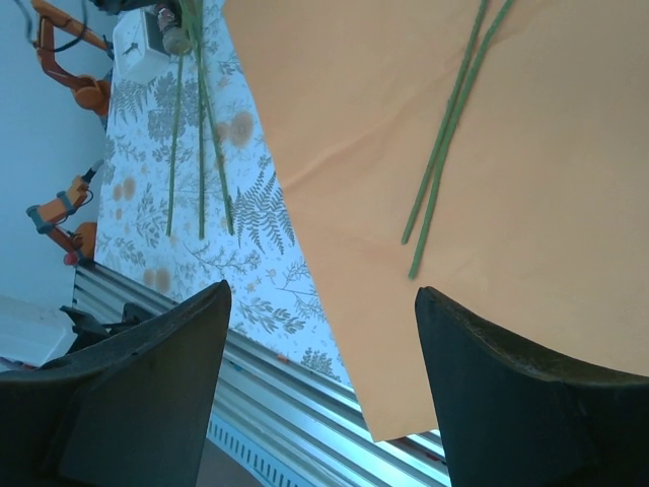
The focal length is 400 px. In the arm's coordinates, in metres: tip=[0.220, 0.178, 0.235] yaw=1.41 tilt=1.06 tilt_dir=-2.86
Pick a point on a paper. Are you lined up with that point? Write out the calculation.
Paper: pixel (539, 237)
Going straight down, the gripper lands at: (489, 275)
Gap right in the image ~ 0.038 m
Gap up in the image ~ 0.029 m
Image right, in the arm's axes = (cos(yaw), sin(yaw)) = (cos(1.41), sin(1.41)) = (0.160, 0.987)
Image up, in the arm's axes = (-sin(yaw), cos(yaw)) = (-0.987, 0.160)
Move = gap right * image right + gap up * image up = 0.038 * (0.160, 0.987) + 0.029 * (-0.987, 0.160) = (-0.023, 0.042) m
Target = tip + move = (0.220, 0.178) + (-0.023, 0.042) = (0.197, 0.220) m
Distance to move = sqrt((-0.023)**2 + 0.042**2) = 0.048 m
Lined up (within 0.02 m)? 0.048 >= 0.02, so no
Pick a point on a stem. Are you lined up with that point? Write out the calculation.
Stem: pixel (479, 58)
Going straight down, the gripper lands at: (489, 275)
Gap right in the image ~ -0.003 m
Gap up in the image ~ 0.179 m
Image right, in the arm's axes = (cos(yaw), sin(yaw)) = (cos(1.41), sin(1.41)) = (0.160, 0.987)
Image up, in the arm's axes = (-sin(yaw), cos(yaw)) = (-0.987, 0.160)
Move = gap right * image right + gap up * image up = -0.003 * (0.160, 0.987) + 0.179 * (-0.987, 0.160) = (-0.177, 0.026) m
Target = tip + move = (0.220, 0.178) + (-0.177, 0.026) = (0.043, 0.204) m
Distance to move = sqrt((-0.177)**2 + 0.026**2) = 0.179 m
Lined up (within 0.02 m)? 0.179 >= 0.02, so no
